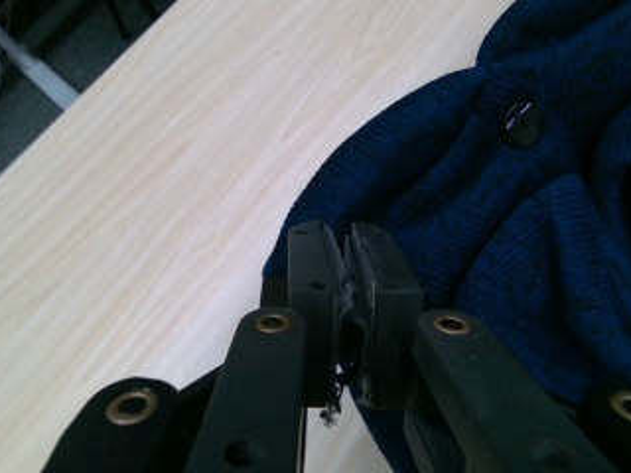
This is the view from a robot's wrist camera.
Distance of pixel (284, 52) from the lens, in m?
0.295 meters
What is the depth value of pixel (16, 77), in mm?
1422 millimeters
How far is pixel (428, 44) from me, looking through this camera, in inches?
10.7 inches
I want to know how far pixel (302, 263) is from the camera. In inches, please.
3.5 inches
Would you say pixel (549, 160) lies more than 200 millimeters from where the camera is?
no
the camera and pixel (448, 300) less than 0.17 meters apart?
yes
